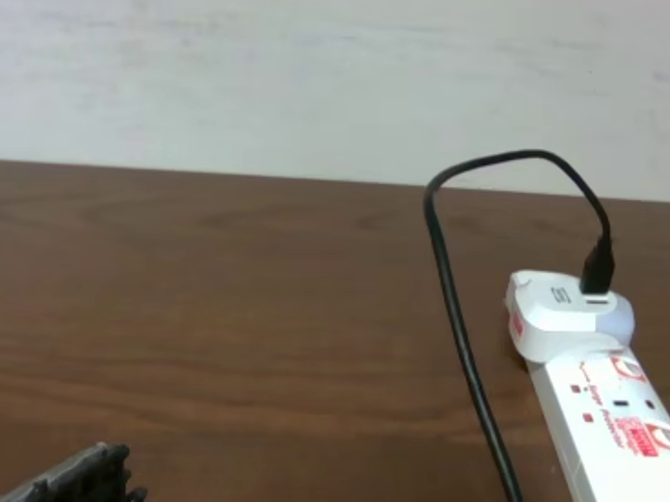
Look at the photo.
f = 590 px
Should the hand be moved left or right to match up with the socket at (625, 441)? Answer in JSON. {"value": "right"}
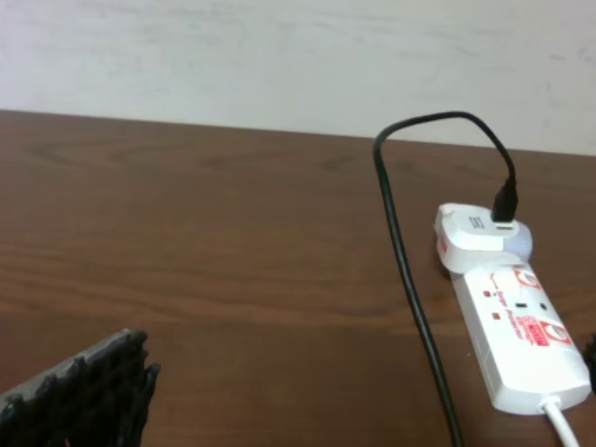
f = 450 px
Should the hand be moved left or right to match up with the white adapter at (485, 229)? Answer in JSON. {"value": "right"}
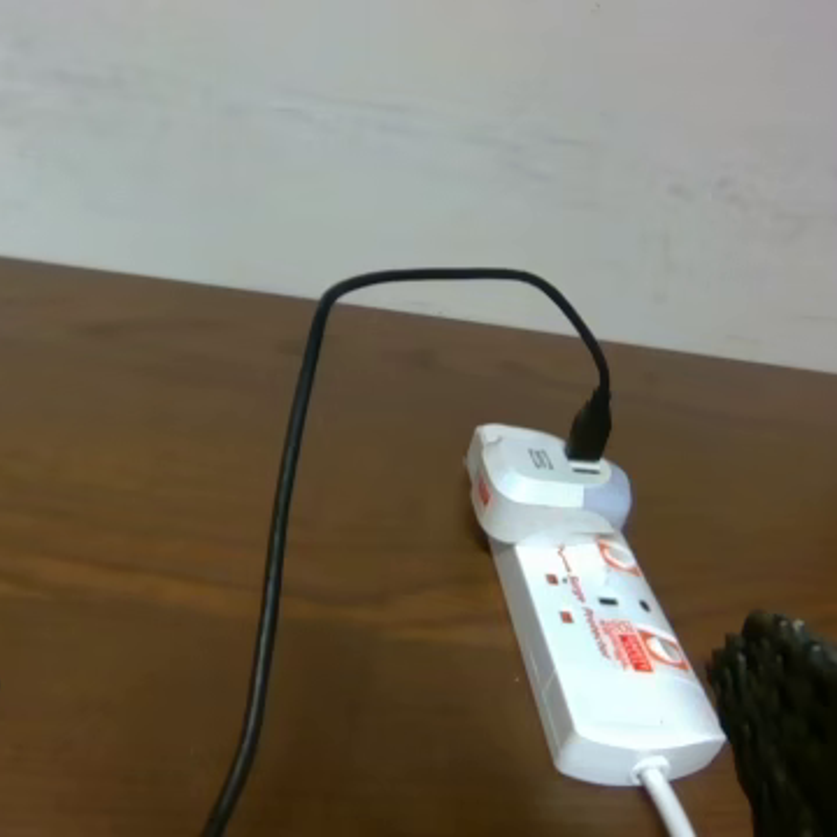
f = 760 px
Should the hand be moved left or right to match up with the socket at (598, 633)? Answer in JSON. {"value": "right"}
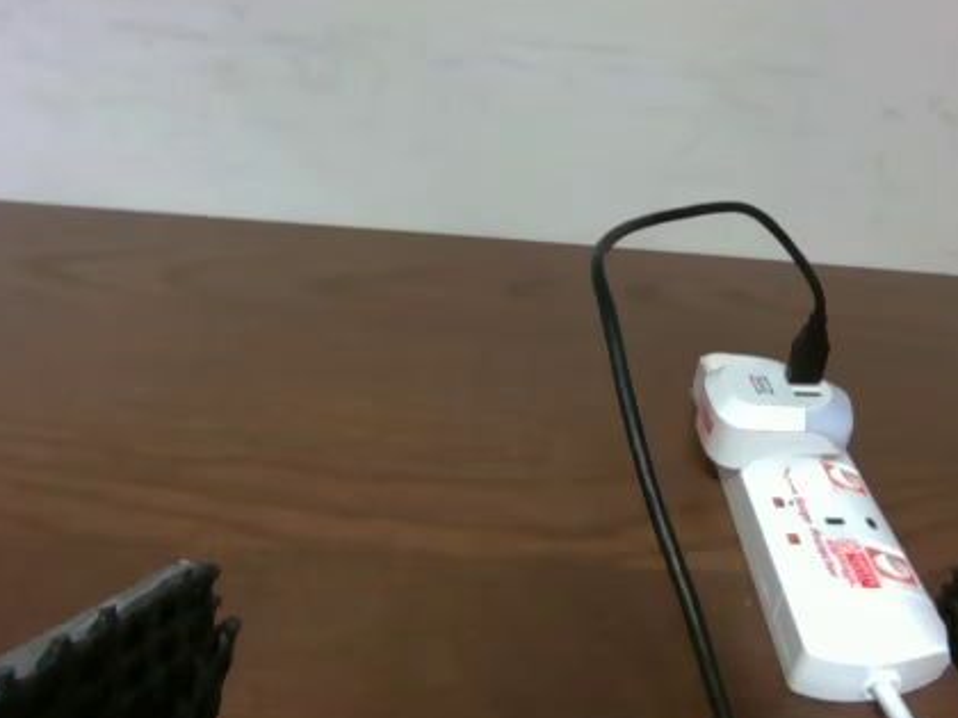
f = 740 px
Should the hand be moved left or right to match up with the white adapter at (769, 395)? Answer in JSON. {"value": "right"}
